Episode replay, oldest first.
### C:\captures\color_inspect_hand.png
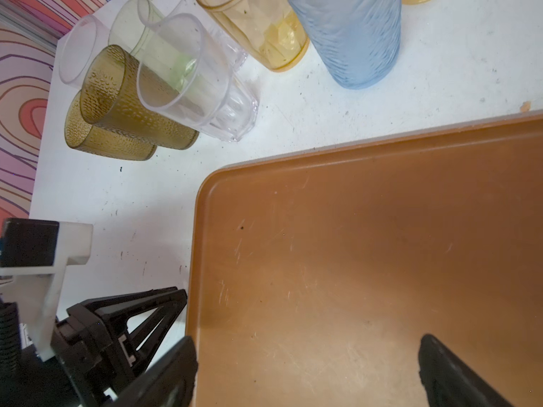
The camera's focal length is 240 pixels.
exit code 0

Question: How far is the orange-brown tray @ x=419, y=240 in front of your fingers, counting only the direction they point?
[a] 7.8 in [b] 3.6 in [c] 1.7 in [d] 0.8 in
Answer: [b] 3.6 in

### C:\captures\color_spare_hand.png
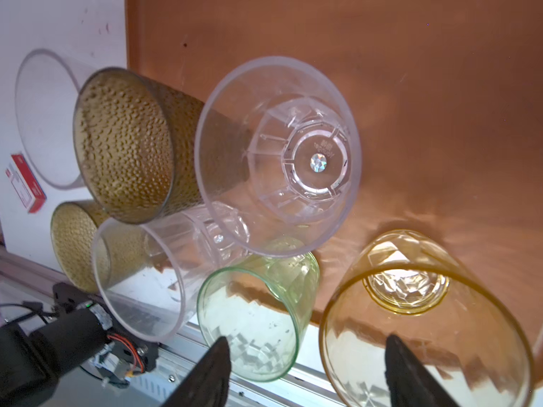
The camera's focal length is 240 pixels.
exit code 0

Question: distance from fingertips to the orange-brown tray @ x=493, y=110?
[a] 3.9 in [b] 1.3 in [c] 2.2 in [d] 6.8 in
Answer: [d] 6.8 in

